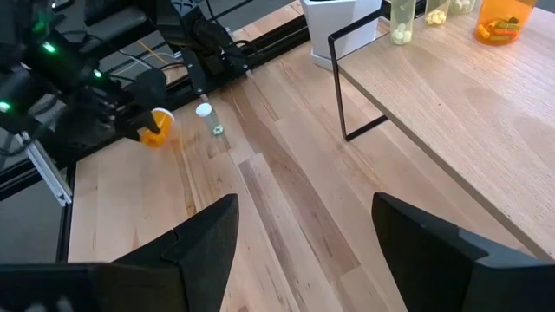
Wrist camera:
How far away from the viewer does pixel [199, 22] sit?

49.9 cm

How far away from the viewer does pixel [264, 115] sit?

51.6 cm

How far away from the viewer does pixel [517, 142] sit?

21.2 cm

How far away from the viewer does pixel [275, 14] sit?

71.2 cm

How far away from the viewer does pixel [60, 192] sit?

52.2 cm

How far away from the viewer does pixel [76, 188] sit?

53.5 cm

